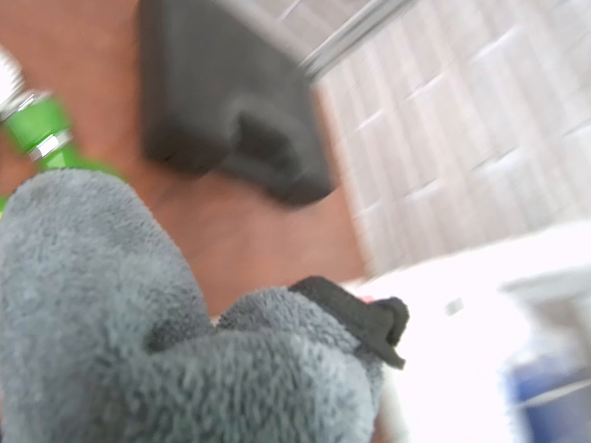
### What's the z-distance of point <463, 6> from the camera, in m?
0.50 meters

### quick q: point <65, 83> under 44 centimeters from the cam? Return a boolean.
true

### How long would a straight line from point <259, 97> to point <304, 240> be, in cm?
16 centimeters

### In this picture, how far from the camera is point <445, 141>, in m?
0.52 meters

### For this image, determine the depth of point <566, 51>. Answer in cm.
45 centimeters

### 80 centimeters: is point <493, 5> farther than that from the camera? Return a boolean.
false

